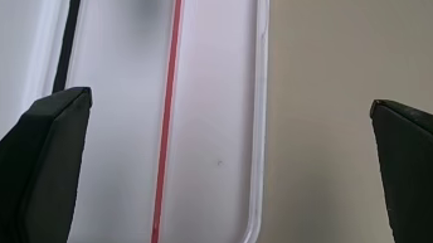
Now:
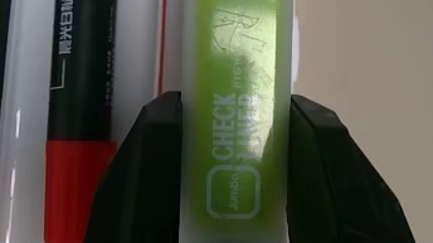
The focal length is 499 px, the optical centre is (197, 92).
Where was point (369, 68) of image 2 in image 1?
[321, 32]
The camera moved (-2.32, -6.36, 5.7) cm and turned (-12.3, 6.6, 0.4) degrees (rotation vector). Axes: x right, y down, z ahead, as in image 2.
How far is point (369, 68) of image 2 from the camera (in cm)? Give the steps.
Match in image 1: (321, 32)
Lens distortion: small
With the camera's turn undone = (321, 32) rotated by (12.3, -6.6, -0.4) degrees = (265, -79)
Shift in y = -79 − 68 = -147 px
Pixels from centre = -79 − 92 = -171 px
Depth = (focal length × move down − pixels from centre × move ahead) / shift = (499 × (-6.36) − (-171) × 5.7) / (-147) = (-3173.64 − (-974.7)) / (-147) = -2198.94 / (-147) = 15.0 cm
